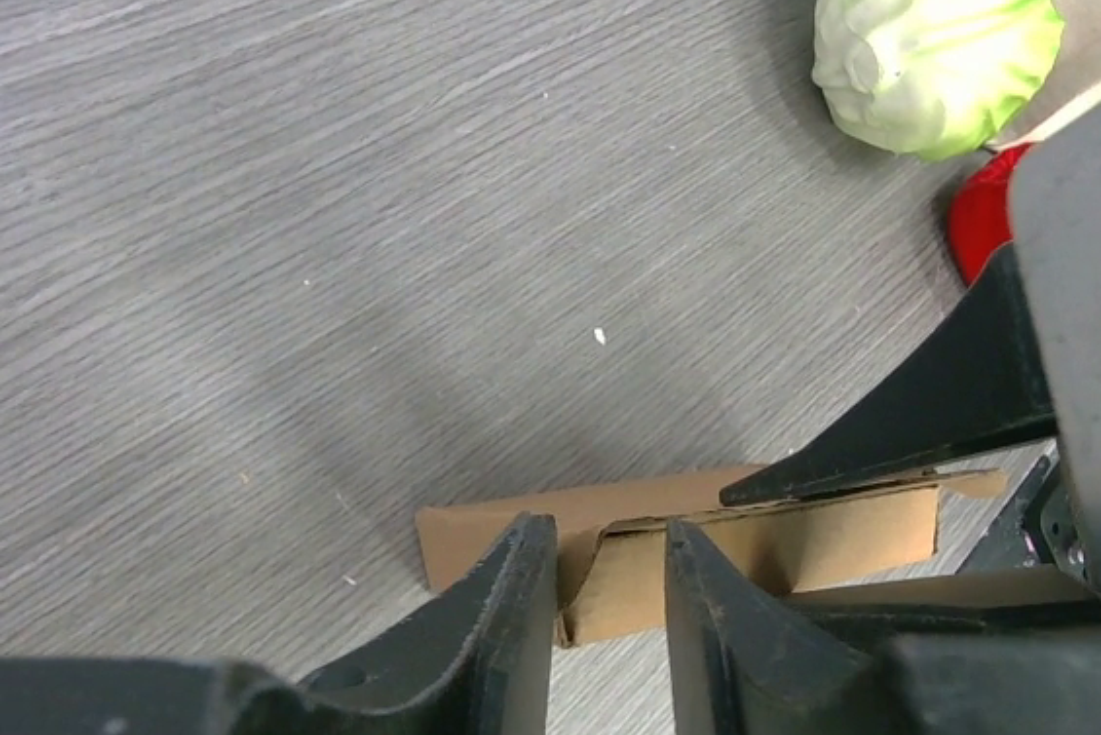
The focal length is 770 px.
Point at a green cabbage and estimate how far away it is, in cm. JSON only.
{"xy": [928, 55], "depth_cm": 27.5}
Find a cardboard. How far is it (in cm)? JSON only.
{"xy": [811, 544], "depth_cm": 19.5}
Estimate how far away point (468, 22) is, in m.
0.247
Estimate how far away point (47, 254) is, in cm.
18.4
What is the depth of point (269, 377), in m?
0.209
